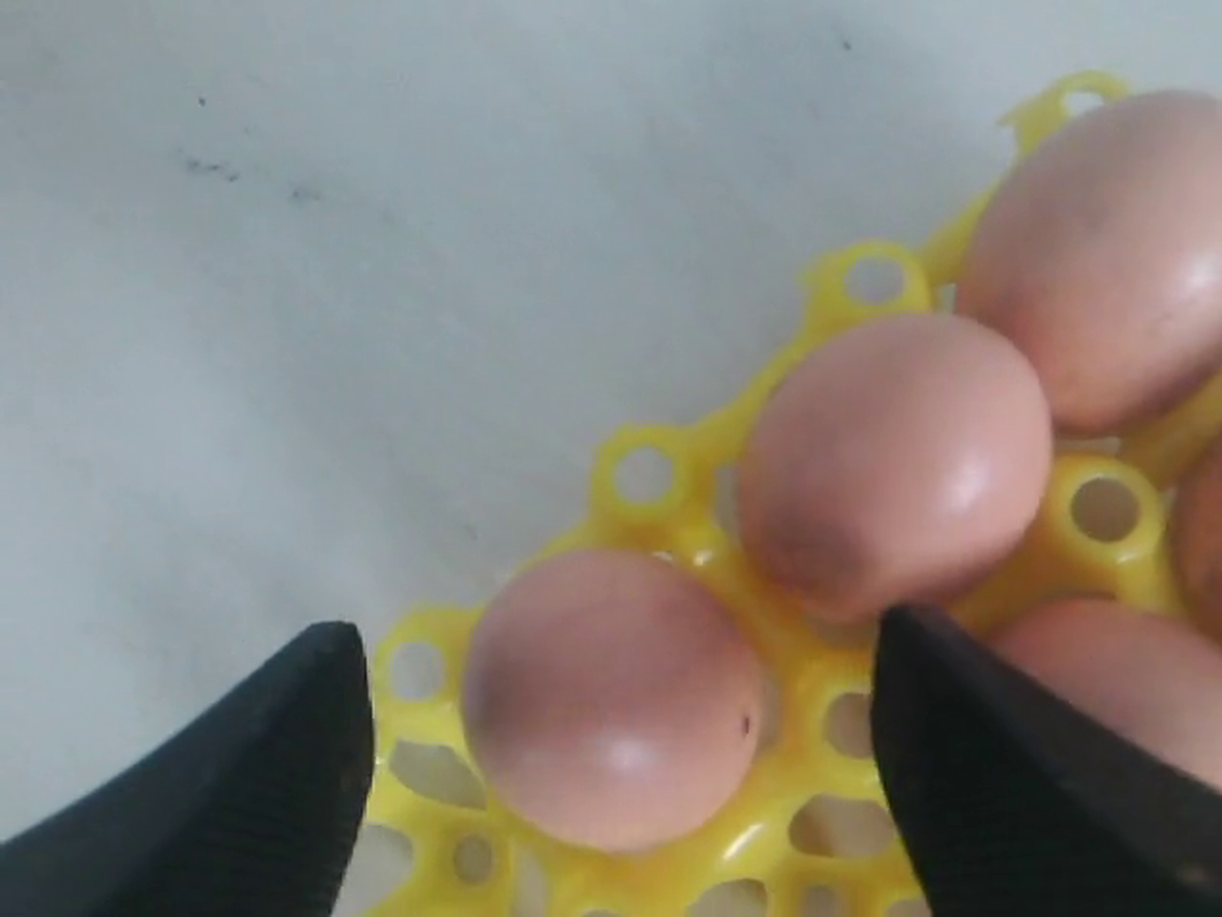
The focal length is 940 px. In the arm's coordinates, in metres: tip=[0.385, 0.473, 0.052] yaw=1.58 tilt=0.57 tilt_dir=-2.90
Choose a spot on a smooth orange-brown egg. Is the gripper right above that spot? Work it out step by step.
Smooth orange-brown egg: pixel (613, 696)
Spot straight below the gripper: (622, 683)
Gap right in the image ≈ -0.002 m
Gap up in the image ≈ -0.001 m
Image right, in the arm's axes = (cos(yaw), sin(yaw)) = (cos(1.58), sin(1.58)) = (-0.009, 1.000)
Image up, in the arm's axes = (-sin(yaw), cos(yaw)) = (-1.000, -0.009)
Move = gap right × image right + gap up × image up = -0.002 × (-0.009, 1.000) + (-0.001) × (-1.000, -0.009) = (0.001, -0.002) m
New position = tip + move = (0.385, 0.473) + (0.001, -0.002) = (0.386, 0.471) m
Distance to move = √(0.001² + (-0.002)²) = 0.002 m
Lined up (within 0.02 m)? 0.002 < 0.02, so yes
